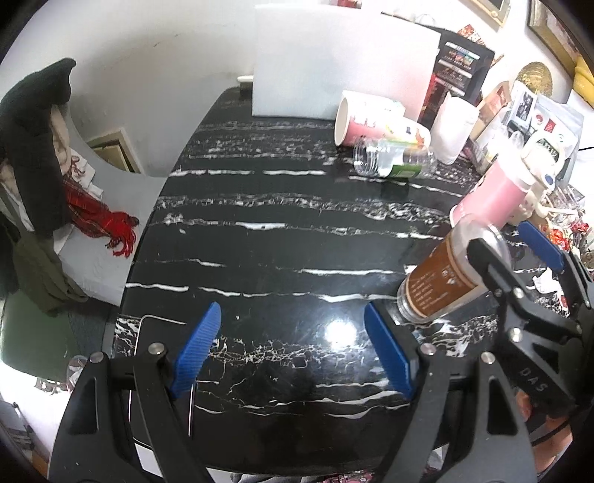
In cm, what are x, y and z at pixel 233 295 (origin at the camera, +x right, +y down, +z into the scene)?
(-6.2, 5.9, 22.5)

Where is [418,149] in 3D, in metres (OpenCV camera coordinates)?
(0.197, -0.139, 0.300)

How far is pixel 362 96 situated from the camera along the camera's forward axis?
1.168ft

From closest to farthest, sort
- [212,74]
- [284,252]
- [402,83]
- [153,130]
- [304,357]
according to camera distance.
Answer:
1. [304,357]
2. [284,252]
3. [402,83]
4. [212,74]
5. [153,130]

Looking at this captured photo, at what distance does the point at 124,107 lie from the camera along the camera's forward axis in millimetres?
542

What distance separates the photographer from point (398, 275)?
0.24 m

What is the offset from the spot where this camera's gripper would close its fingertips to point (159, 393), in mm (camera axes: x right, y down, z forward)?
(-42, 14, -80)

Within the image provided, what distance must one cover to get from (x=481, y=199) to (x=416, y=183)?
0.12m

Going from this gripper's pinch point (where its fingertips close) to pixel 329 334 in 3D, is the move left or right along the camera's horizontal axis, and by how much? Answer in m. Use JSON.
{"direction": "right", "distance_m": 0.035}

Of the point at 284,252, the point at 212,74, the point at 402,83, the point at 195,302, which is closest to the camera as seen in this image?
the point at 195,302

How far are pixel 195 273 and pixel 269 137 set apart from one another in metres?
0.27

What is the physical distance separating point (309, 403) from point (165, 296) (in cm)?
18.5

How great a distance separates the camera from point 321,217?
0.28 metres

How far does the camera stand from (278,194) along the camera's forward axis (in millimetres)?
303

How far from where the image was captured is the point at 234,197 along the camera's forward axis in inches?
11.71

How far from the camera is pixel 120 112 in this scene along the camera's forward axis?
553 millimetres

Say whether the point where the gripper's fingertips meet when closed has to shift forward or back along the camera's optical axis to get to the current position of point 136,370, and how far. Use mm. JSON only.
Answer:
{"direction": "back", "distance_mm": 74}

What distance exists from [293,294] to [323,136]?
29.9 cm

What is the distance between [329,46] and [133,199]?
29.96 inches

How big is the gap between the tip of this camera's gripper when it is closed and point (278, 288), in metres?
0.10

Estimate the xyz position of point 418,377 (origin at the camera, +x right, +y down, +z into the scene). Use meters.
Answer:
(0.045, 0.051, 0.062)

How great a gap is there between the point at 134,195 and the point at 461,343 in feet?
3.12

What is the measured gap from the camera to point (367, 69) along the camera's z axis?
13.01 inches

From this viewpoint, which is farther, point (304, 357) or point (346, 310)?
point (346, 310)

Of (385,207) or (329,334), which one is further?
(385,207)

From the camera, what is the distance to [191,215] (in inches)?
10.99

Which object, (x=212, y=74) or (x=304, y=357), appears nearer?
(x=304, y=357)
